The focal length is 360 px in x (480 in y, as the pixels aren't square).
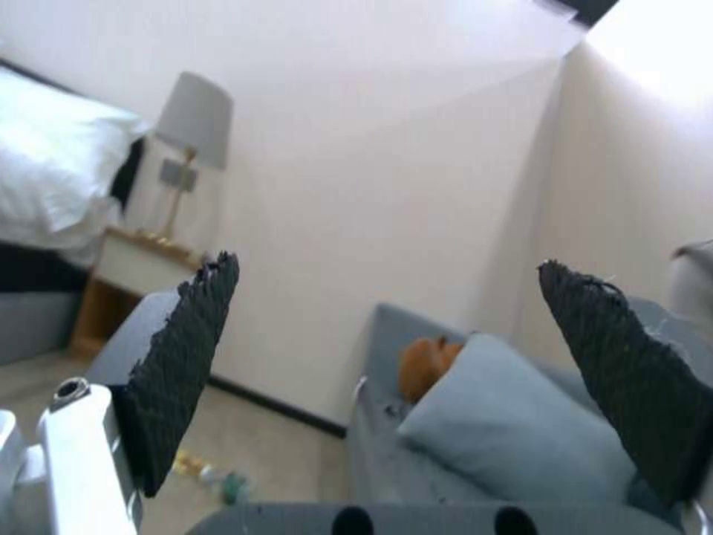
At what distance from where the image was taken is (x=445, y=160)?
2.04 metres

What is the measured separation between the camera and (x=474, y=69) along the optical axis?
208.7 centimetres

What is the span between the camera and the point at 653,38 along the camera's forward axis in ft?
4.94

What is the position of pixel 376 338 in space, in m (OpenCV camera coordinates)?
(0.097, 0.255, 1.792)

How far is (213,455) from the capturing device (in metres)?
1.25

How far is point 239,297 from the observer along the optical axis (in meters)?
1.86

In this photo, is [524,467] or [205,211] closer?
[524,467]

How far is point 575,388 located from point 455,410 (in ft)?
2.15

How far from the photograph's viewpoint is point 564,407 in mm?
894

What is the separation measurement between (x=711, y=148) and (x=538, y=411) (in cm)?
92.6

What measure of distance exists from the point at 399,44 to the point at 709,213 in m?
1.50

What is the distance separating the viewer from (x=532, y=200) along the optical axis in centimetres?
208.2

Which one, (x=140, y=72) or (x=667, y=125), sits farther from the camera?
(x=140, y=72)

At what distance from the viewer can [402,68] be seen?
203.4 centimetres

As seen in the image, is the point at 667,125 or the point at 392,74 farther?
the point at 392,74

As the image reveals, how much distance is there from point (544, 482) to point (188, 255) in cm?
148.8

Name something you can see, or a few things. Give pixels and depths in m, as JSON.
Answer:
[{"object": "bottle", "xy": [226, 485], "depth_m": 1.023}]

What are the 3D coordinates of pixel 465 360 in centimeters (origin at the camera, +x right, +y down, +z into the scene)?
(30.7, 19.1, 102.0)
